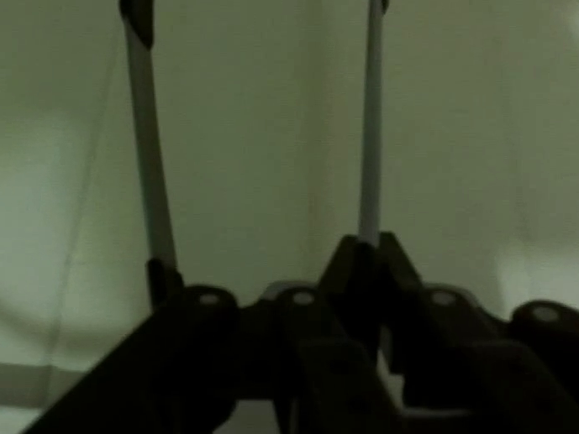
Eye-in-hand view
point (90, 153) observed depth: 22.9 centimeters.
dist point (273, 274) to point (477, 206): 8.4 centimeters.
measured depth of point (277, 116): 25.0 centimeters.
